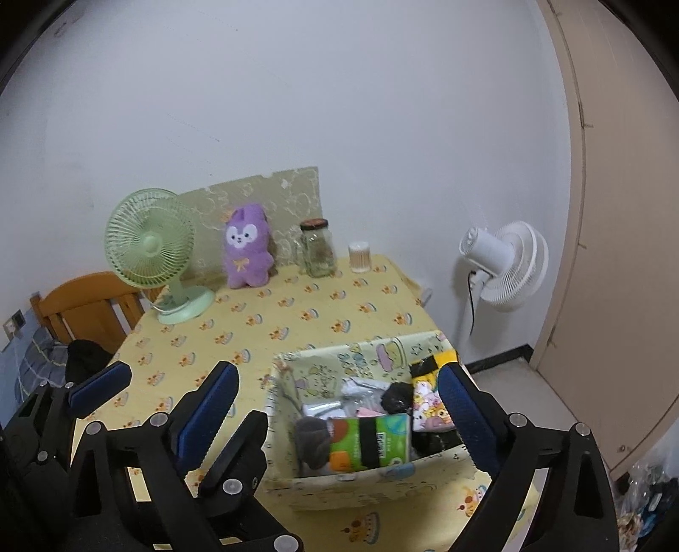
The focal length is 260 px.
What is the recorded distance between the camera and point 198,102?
51.6cm

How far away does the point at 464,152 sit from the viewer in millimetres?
681

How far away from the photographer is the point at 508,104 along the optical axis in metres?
0.595

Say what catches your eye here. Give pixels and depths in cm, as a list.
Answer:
- purple plush (248, 248): 64.1 cm
- yellow cartoon packet (430, 407): 21.6 cm
- cartoon-print fabric basket (339, 488): 15.5 cm
- green packet (369, 441): 20.5 cm

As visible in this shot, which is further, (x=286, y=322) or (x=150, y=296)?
(x=150, y=296)

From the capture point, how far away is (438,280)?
2.900 ft

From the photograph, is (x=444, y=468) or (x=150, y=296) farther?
(x=150, y=296)

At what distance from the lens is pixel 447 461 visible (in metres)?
0.155

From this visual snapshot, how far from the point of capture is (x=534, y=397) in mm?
972

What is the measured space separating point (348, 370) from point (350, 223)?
21.47 inches

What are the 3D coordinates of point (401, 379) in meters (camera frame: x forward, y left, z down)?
(0.308, -0.080, 0.108)

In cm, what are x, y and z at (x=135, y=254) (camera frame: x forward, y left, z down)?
(41.3, 41.3, -7.8)

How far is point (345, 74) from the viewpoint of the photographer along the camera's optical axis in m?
0.542

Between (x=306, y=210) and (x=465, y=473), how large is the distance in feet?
2.315

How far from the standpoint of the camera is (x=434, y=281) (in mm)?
883

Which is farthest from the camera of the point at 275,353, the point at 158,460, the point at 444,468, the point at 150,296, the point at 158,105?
the point at 150,296

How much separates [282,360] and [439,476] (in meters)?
0.201

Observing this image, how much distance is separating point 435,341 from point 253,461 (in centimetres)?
25.6
